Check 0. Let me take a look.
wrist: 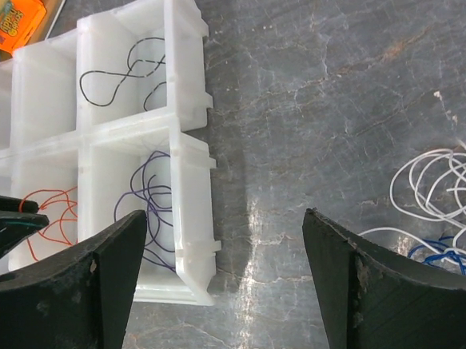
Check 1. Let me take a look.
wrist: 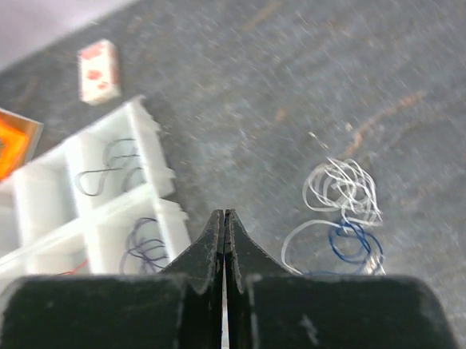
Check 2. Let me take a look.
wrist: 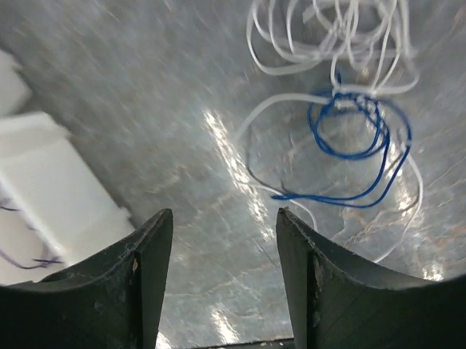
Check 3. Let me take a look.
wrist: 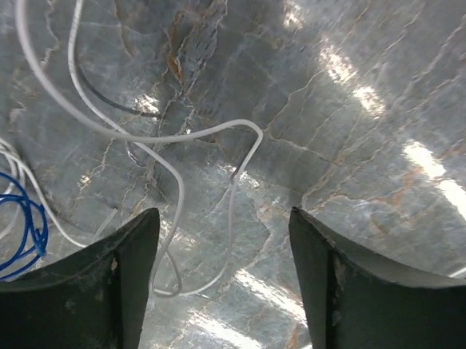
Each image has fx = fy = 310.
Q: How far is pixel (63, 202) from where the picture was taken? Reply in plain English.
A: Looks like 15.9 centimetres.
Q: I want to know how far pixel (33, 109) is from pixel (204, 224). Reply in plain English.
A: approx 9.5 centimetres
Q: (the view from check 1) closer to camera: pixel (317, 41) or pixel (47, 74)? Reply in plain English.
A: Pixel (317, 41) is closest.
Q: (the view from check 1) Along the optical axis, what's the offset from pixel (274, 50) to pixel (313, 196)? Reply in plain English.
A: Just about -6.5 centimetres.
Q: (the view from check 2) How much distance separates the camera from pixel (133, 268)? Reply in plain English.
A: The camera is 8.5 centimetres from pixel (133, 268).
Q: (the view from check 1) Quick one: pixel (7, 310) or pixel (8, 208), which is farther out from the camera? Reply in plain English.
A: Pixel (8, 208) is further.
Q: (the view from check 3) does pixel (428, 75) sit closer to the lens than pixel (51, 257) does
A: Yes
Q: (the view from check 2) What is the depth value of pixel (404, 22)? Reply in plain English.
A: Somewhere near 18.1 centimetres.
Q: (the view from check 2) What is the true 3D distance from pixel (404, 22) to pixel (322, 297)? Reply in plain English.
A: Roughly 17.4 centimetres.
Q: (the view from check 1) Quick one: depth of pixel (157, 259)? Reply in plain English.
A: 47.0 centimetres from the camera.
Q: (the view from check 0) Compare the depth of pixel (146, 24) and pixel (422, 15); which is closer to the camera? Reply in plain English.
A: Pixel (422, 15) is nearer the lens.
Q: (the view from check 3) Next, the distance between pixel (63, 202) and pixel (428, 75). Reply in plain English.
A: Around 17.6 centimetres, point to point.
